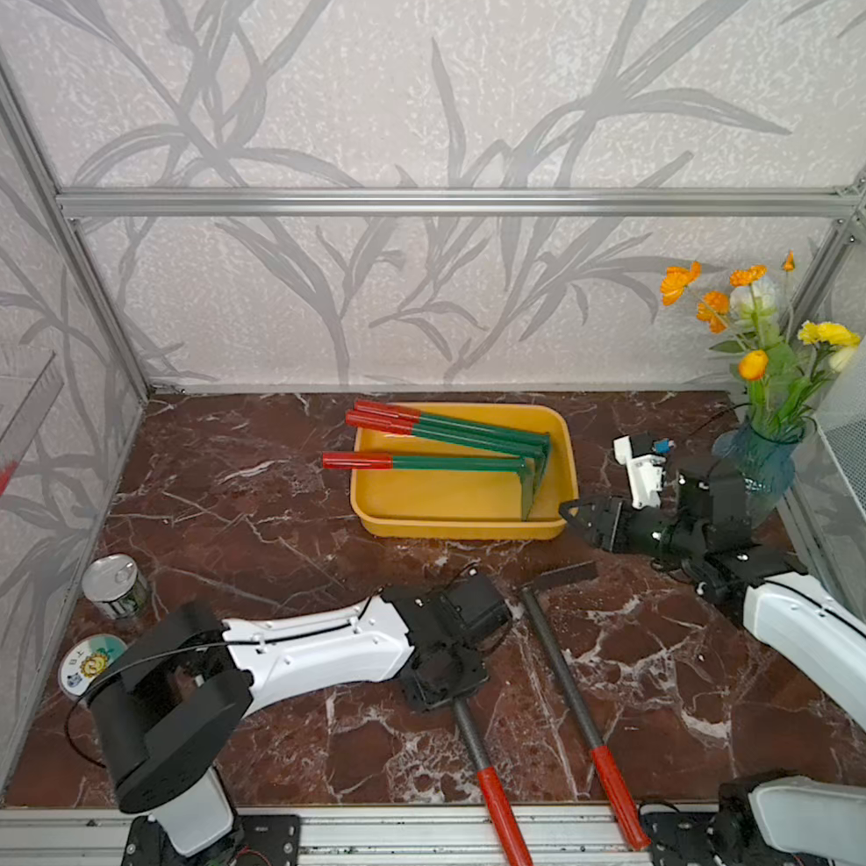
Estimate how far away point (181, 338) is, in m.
1.187
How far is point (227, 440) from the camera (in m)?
1.167
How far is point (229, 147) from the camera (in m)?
0.916
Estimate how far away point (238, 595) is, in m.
0.964
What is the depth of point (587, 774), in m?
0.806
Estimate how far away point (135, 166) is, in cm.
94.0
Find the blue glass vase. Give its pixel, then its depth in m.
(760, 454), 0.929 m
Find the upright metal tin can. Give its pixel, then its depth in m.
(113, 582), 0.915 m
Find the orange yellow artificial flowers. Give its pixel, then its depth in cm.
(779, 368), 89.1 cm
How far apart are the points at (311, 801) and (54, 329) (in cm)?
78.1
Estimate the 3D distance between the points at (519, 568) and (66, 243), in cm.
85.5
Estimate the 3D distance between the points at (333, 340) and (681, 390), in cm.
67.9
